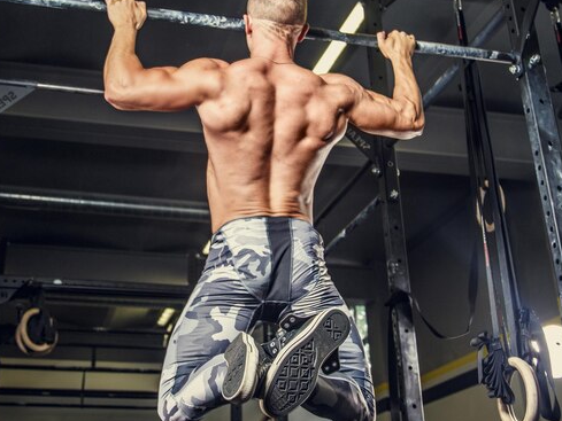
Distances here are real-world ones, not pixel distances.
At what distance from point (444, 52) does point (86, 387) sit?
11.1m

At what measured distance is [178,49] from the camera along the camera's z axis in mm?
5961

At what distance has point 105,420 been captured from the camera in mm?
12079

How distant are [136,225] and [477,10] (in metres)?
5.12

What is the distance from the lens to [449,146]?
22.5 ft

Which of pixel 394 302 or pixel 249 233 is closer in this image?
pixel 249 233

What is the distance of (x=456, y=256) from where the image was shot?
880cm

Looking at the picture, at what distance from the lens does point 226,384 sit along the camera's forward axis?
1930 millimetres

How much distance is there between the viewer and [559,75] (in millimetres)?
6513

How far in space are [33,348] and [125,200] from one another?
1471 mm

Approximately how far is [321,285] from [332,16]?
3.78 meters

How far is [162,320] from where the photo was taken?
40.3ft

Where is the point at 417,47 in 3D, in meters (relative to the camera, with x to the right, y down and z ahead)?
(0.55, -0.65, 2.88)

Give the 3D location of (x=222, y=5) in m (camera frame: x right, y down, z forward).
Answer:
(-0.45, -1.57, 5.46)

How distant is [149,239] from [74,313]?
3.27 meters

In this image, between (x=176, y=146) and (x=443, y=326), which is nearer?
(x=176, y=146)

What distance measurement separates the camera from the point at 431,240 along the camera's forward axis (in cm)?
949

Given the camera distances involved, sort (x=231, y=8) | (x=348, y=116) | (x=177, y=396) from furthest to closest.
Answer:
(x=231, y=8) > (x=348, y=116) > (x=177, y=396)

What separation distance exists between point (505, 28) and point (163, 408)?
15.4 ft

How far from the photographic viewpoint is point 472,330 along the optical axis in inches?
314

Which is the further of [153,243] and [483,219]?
[153,243]

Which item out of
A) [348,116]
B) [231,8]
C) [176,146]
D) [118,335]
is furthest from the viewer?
[118,335]

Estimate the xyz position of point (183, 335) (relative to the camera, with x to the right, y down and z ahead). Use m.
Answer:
(-0.29, 0.38, 2.15)
